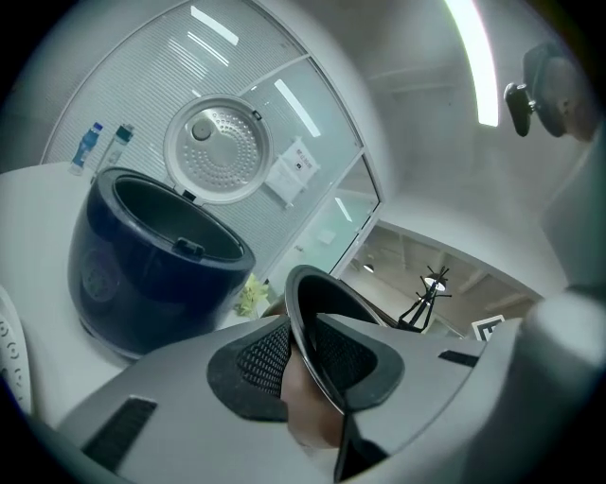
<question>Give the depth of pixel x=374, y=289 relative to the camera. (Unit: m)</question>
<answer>5.31 m</answer>
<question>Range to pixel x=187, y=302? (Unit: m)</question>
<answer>0.12 m</answer>
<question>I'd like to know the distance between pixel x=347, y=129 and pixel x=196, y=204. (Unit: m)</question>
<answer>1.61 m</answer>
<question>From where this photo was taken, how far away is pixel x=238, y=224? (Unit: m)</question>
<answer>1.05 m</answer>
